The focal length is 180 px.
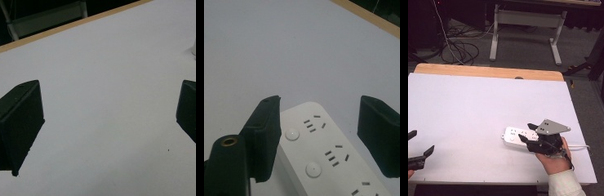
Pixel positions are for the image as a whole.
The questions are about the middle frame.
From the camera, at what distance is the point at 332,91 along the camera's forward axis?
0.28 meters

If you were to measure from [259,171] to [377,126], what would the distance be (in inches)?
2.22

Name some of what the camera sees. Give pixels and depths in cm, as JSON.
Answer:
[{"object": "power strip", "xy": [319, 155], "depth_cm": 17.8}]

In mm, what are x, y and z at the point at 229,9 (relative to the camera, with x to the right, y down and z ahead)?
(-168, -206, 408)

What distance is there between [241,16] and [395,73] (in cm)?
34.3

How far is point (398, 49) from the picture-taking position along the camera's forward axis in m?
0.38

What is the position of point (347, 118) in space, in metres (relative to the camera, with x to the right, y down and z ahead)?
(0.064, 0.029, 0.251)

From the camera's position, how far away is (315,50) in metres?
0.35

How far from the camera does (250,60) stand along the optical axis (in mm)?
303

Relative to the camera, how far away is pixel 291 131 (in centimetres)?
19.0

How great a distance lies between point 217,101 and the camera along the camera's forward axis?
24.1 centimetres

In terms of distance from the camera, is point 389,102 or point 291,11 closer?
point 389,102

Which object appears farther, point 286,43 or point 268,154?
point 286,43

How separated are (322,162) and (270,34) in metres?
0.28

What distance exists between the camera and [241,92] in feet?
0.84

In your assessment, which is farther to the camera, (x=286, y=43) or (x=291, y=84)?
(x=286, y=43)

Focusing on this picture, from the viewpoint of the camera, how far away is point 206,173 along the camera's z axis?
52 millimetres

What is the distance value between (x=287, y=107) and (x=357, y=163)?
11.8 centimetres
